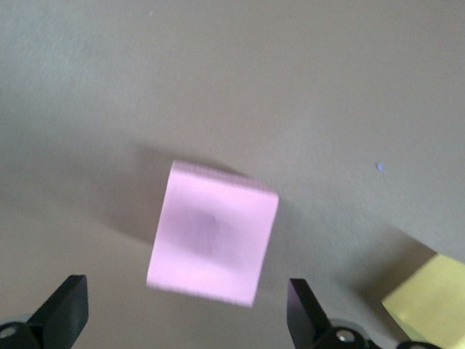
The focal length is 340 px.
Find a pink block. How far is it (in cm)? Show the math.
Position in the image: (217, 216)
Opposite edges: (159, 222), (266, 247)
Apparent span = sqrt((266 - 159)^2 + (247 - 222)^2) = 110 px
Actual span: about 5.9 cm
Distance = focal length * actual span / apparent span = 340 * 5.9 / 110 = 18.2 cm
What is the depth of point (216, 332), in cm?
24.9
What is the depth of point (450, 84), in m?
0.246
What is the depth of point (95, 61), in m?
0.227
